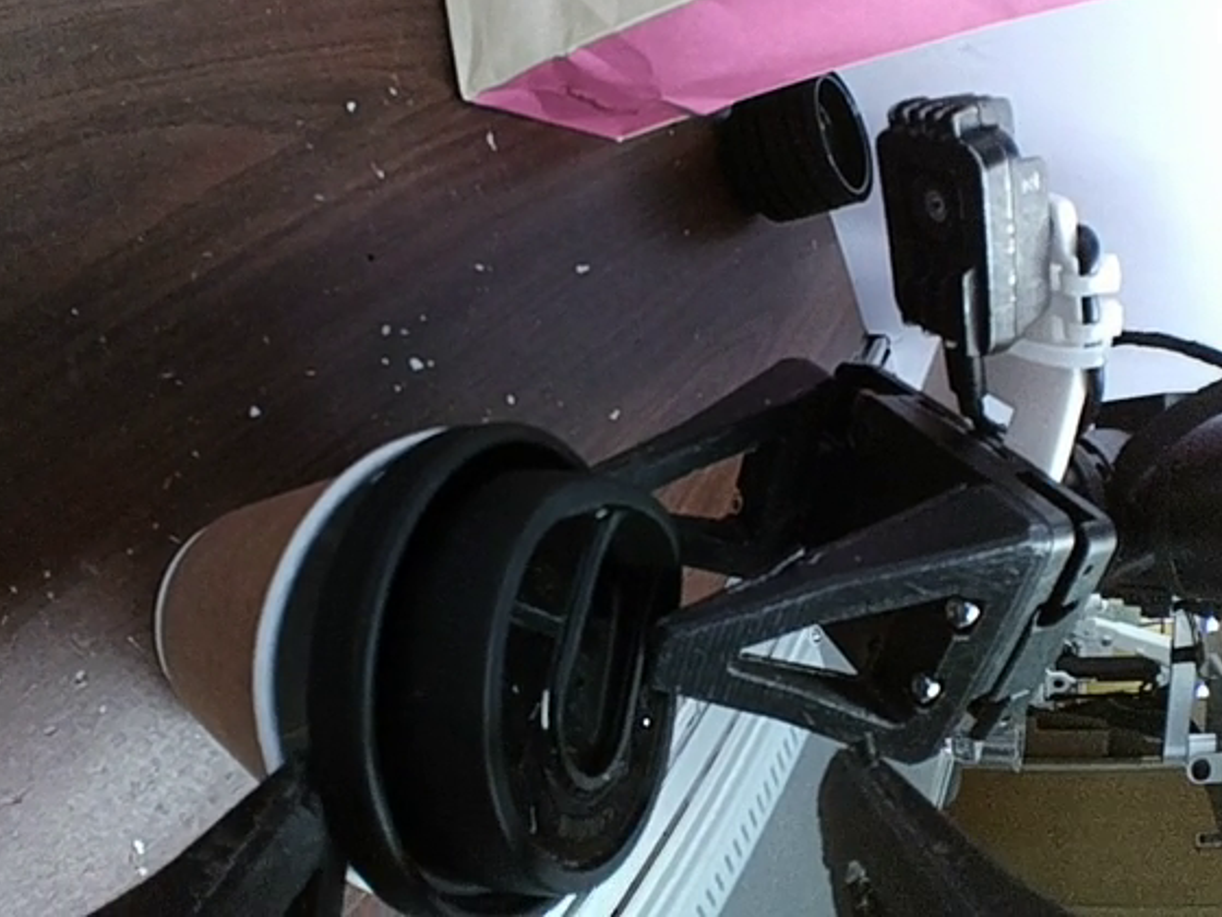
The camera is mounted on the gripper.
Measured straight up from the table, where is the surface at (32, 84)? about 0.0 centimeters
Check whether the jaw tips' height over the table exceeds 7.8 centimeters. yes
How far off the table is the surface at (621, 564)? about 10.9 centimeters
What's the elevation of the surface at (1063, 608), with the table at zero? about 18.0 centimeters
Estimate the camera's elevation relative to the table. about 18.8 centimeters
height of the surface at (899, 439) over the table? about 14.1 centimeters
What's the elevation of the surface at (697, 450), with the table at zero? about 9.6 centimeters
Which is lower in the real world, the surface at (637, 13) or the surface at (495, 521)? the surface at (637, 13)
